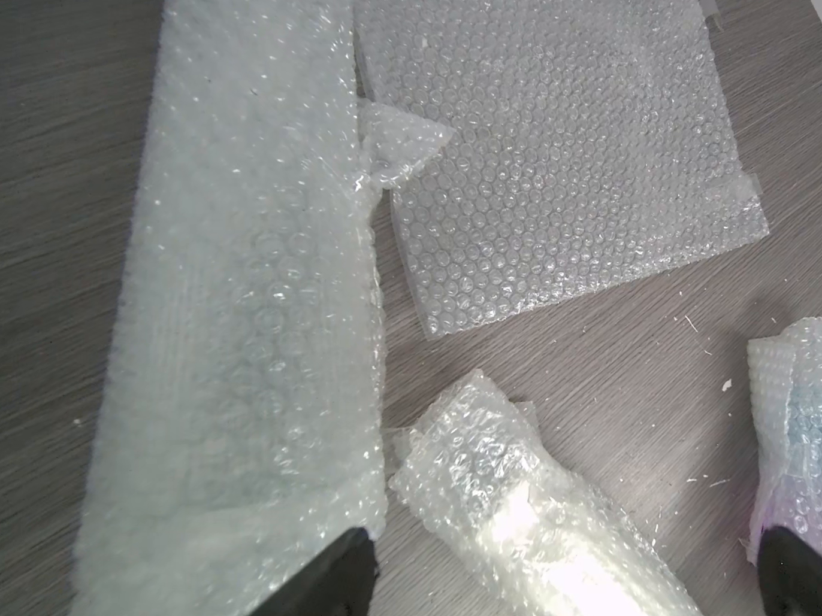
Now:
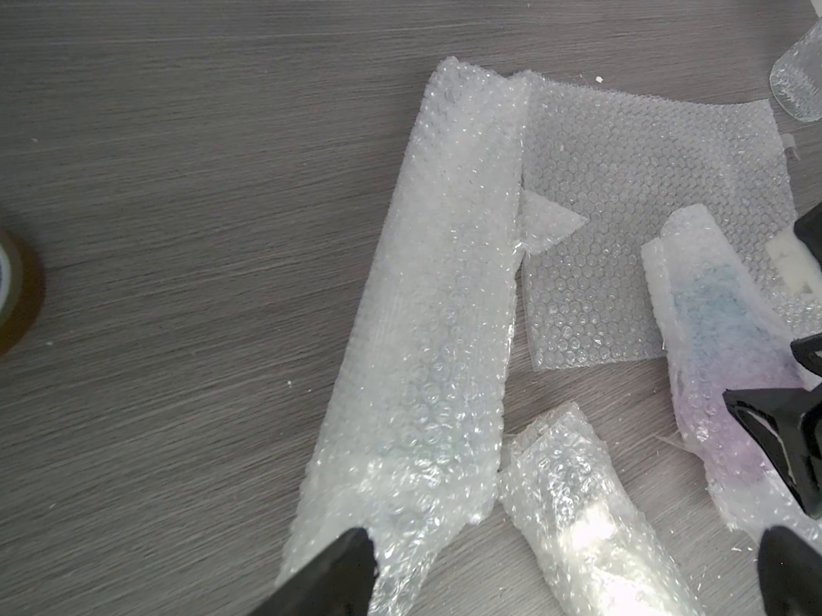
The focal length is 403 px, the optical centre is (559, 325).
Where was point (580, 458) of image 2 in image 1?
[489, 439]
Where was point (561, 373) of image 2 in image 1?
[465, 333]
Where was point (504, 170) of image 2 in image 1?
[321, 75]
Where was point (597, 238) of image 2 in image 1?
[489, 158]
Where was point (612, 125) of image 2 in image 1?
[488, 6]
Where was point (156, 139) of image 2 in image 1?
out of view
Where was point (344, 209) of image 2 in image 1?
[111, 166]
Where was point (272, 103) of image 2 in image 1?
out of view
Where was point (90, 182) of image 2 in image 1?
out of view
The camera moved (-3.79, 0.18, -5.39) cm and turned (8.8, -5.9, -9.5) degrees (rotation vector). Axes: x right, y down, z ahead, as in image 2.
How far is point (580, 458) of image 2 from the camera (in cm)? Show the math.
Same point in image 1: (489, 439)
Lens distortion: small
Without the rotation = (489, 439) rotated by (-8.8, 5.9, 9.5) degrees = (505, 496)
Disparity in x = 505 - 580 = -75 px
Pixels from centre = 505 - 559 = -54 px
Depth = (focal length × move right - pixels from centre × move ahead) / disparity = (403 × (-3.79) - (-54) × (-5.39)) / (-75) = (-1527.37 - 291.06) / (-75) = -1818.43 / (-75) = 24.2 cm
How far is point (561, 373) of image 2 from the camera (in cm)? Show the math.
Same point in image 1: (465, 333)
Lens distortion: small
Without the rotation = (465, 333) rotated by (-8.8, 5.9, 9.5) degrees = (502, 382)
Disparity in x = 502 - 561 = -59 px
Pixels from centre = 502 - 559 = -57 px
Depth = (focal length × move right - pixels from centre × move ahead) / disparity = (403 × (-3.79) - (-57) × (-5.39)) / (-59) = (-1527.37 - 307.23) / (-59) = -1834.6 / (-59) = 31.1 cm
